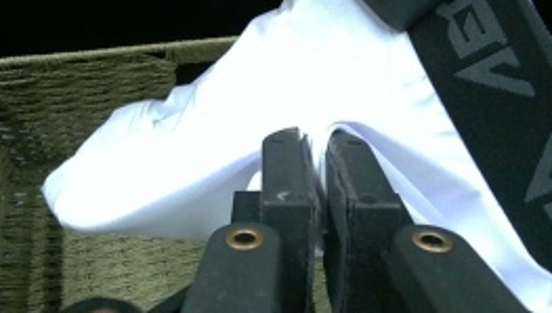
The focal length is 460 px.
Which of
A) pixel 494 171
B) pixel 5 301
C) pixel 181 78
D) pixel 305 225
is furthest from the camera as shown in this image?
pixel 181 78

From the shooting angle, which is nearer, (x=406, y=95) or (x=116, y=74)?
(x=406, y=95)

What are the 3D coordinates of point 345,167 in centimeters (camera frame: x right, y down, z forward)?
(1.4, 0.2, 9.1)

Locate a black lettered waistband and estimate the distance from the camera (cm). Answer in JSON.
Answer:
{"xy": [502, 91], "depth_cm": 15.1}

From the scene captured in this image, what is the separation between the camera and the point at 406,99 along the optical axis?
0.16 meters

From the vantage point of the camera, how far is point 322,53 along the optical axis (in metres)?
0.16

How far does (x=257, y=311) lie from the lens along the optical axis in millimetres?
56

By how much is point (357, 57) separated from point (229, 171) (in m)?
0.06

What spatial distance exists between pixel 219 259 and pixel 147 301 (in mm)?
291

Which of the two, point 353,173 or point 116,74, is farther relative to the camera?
point 116,74

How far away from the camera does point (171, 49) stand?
13.81 inches

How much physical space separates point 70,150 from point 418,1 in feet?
1.11

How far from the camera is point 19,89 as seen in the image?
335 mm

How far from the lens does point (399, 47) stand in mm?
161

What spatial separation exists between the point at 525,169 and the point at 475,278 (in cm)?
10.7

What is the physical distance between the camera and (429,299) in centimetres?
5.9

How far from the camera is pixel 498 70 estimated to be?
0.493ft

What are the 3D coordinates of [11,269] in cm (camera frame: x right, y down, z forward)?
(-19.4, 8.3, 33.4)

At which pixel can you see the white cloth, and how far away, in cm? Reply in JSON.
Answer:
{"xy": [242, 141], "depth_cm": 15.0}
